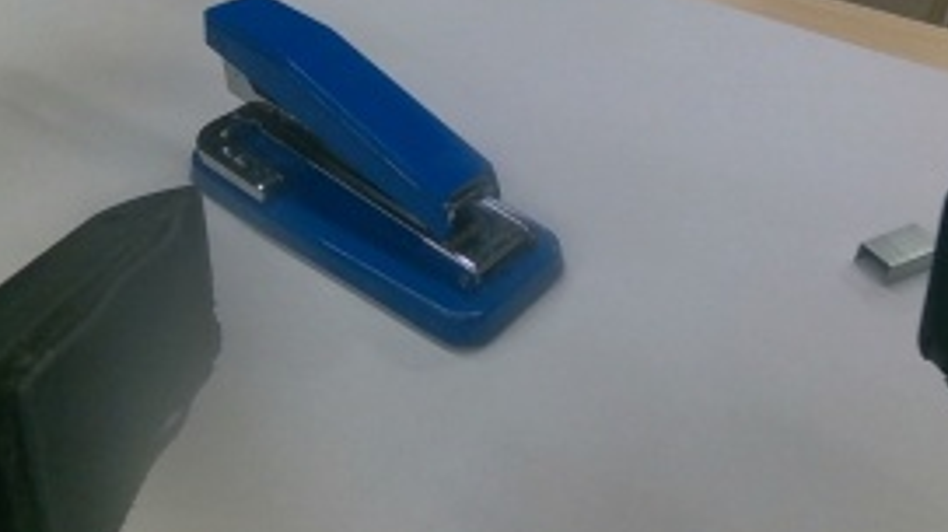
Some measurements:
A gripper closing on the blue stapler at (334,162) needs an opening of about 5.8 cm.
The camera's distance to the blue stapler at (334,162) comes out to 23.8 cm.
